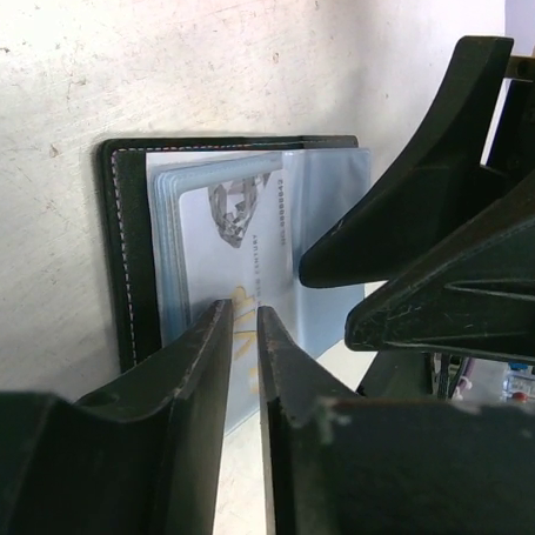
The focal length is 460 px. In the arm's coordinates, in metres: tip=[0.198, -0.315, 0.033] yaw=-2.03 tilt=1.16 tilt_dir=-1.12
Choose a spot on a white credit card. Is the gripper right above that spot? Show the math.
White credit card: at (234, 220)
Spot straight below the gripper: (198, 306)
Gap right in the image ≈ 0.006 m
Gap up in the image ≈ 0.030 m
Image right, in the arm's axes = (cos(yaw), sin(yaw)) = (cos(-2.03), sin(-2.03)) = (-0.443, -0.896)
Image up, in the arm's axes = (-sin(yaw), cos(yaw)) = (0.896, -0.443)
Move = gap right * image right + gap up * image up = 0.006 * (-0.443, -0.896) + 0.030 * (0.896, -0.443) = (0.024, -0.019) m
New position = tip + move = (0.198, -0.315) + (0.024, -0.019) = (0.222, -0.334) m
Length of the move = sqrt(0.024^2 + (-0.019)^2) = 0.031 m
Lined up (within 0.02 m)? 0.031 >= 0.02, so no
